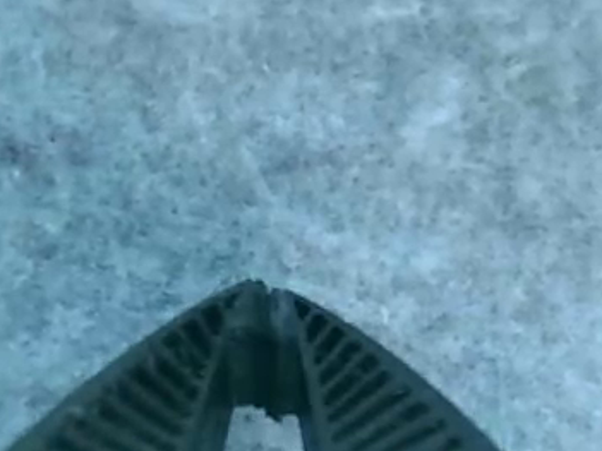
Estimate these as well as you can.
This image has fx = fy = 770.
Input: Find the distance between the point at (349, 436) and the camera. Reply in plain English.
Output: Roughly 9.5 cm from the viewpoint.
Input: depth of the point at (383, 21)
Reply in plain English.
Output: Maybe 13.3 cm.
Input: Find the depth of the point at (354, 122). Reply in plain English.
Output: Close to 13.4 cm.
